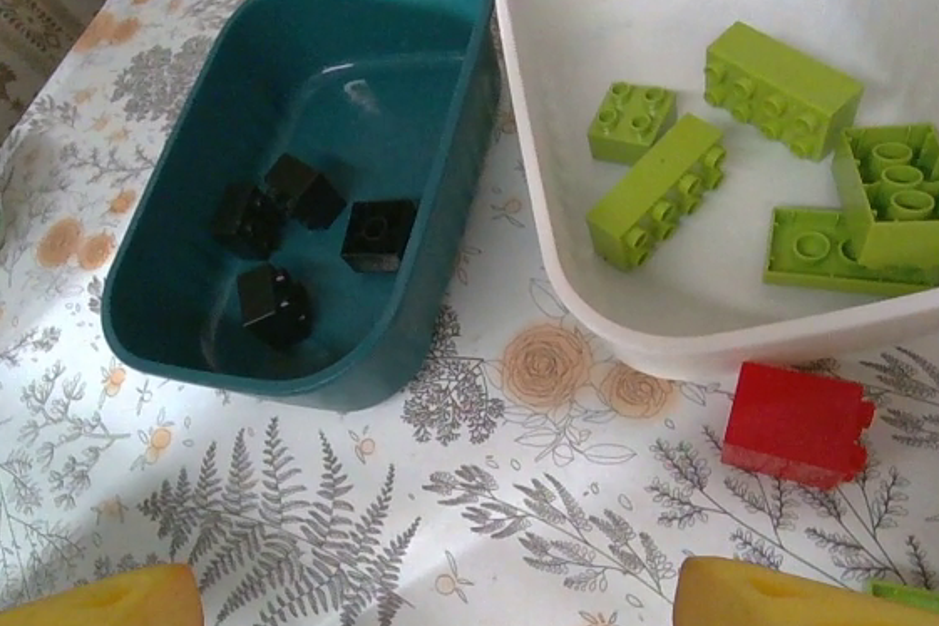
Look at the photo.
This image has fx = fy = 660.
Which vertical way does the arm shift, in its camera's picture, to aim straight at the white tub at x=595, y=15?
A. up
B. down

A

How far left or right of the fingertips is the white tub at x=595, y=15?
A. right 3.6 inches
B. left 3.6 inches

A

Would the dark teal tub at x=355, y=66 remain out ahead of the end effector after it moves 6.3 inches forward?
A. No
B. Yes

B

Side offset from my fingertips to the dark teal tub at x=355, y=66?
A. left 1.8 inches
B. right 1.8 inches

A

how far ahead of the gripper tips is the white tub at x=595, y=15 along its axis
A. 36.1 inches
B. 60.8 inches
C. 12.7 inches
D. 21.4 inches

C

